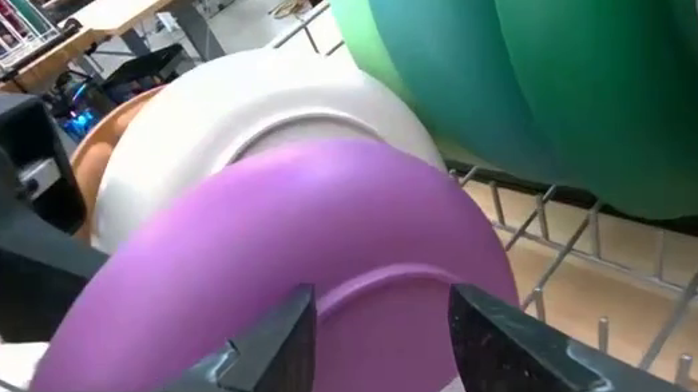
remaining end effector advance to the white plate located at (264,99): 101 mm
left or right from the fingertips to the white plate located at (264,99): left
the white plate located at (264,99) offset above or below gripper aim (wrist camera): up by 45 mm
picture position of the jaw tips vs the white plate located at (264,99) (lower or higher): lower
